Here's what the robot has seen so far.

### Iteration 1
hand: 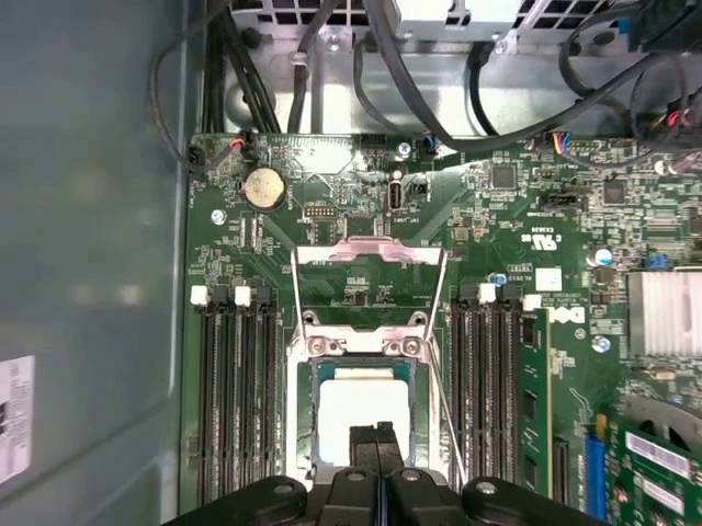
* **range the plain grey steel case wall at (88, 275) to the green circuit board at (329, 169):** 12.4 cm

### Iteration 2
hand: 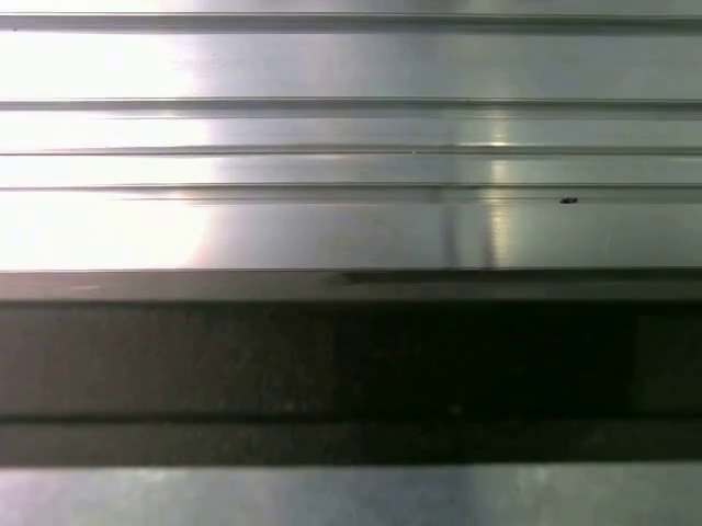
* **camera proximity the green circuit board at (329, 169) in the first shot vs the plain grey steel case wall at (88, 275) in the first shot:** The plain grey steel case wall
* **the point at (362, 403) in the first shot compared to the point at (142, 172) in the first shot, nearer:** The point at (142, 172) in the first shot
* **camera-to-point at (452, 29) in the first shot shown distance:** 15.1 cm
